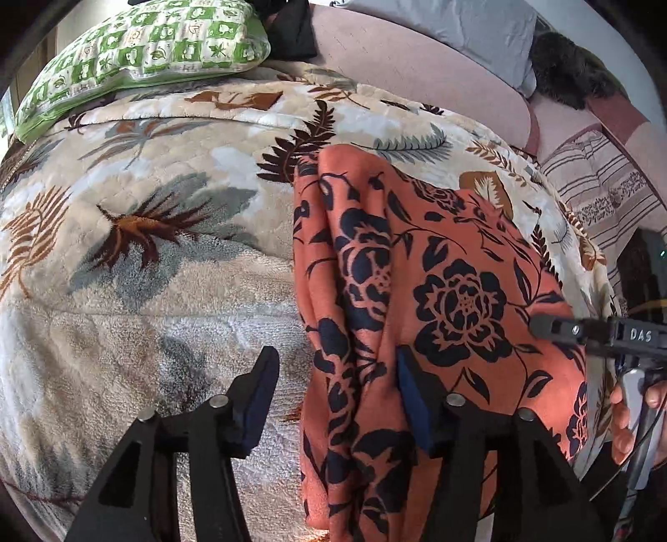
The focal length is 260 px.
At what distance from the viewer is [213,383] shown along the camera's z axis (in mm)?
119

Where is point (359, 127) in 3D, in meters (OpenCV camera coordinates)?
(0.038, -0.222, 0.307)

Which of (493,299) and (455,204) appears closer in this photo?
(493,299)

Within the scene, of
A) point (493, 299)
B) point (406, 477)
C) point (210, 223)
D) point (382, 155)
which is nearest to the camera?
point (406, 477)

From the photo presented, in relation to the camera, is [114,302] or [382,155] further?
[382,155]

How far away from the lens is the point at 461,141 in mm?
401

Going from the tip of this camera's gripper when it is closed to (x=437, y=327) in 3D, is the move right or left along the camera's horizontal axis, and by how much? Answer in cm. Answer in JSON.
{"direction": "right", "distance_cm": 5.7}

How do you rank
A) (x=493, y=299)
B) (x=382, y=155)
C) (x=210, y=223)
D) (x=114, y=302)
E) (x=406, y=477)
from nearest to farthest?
(x=406, y=477), (x=114, y=302), (x=493, y=299), (x=210, y=223), (x=382, y=155)

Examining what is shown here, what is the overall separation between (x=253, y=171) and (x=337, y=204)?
118 millimetres

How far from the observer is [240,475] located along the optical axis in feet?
0.316

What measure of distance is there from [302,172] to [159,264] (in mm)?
116

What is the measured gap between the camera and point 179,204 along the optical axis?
0.559 feet

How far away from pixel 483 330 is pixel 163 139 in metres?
0.347

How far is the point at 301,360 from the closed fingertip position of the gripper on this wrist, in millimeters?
19

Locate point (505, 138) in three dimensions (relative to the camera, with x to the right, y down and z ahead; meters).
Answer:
(0.460, -0.392, 0.476)

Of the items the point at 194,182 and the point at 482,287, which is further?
the point at 194,182

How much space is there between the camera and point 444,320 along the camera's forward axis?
13.1cm

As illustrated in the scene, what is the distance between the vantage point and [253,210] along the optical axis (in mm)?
189

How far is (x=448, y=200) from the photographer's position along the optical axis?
0.632ft

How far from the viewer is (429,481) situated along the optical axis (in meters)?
0.083

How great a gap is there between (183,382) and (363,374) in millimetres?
95

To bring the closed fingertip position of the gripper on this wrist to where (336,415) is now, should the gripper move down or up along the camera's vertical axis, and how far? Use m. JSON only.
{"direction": "down", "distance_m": 0.019}

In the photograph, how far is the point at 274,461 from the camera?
0.105 m

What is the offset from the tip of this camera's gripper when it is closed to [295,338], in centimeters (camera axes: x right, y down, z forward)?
(-2.1, -0.5, 1.2)

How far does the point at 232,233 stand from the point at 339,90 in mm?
363

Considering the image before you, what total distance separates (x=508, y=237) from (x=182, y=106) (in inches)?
15.67

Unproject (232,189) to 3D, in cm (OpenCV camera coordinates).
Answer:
(-8.4, -8.1, 19.4)
